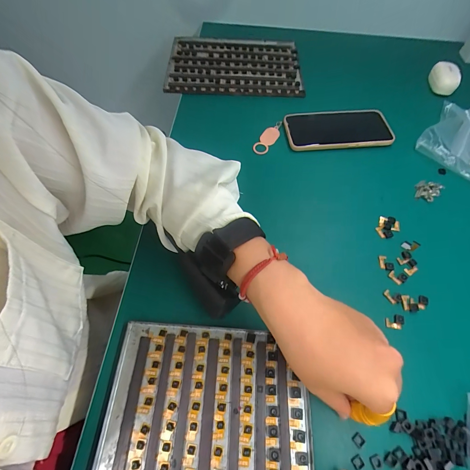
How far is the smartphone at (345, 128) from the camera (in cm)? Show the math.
Edge pixels: (285, 133), (390, 126)
Physical span parallel to the image plane: about 16.4 cm
Apparent span = sqrt((390 - 285)^2 + (133 - 126)^2) = 105 px
Focal length: about 280 px
Distance from the camera = focal length * physical span / apparent span = 280 * 16.4 / 105 = 43.7 cm
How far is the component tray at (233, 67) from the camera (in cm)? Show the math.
Edge pixels: (168, 64), (300, 69)
Physical span parallel to the image plane: about 24.6 cm
Apparent span = sqrt((300 - 168)^2 + (69 - 64)^2) = 132 px
Distance from the camera = focal length * physical span / apparent span = 280 * 24.6 / 132 = 52.2 cm
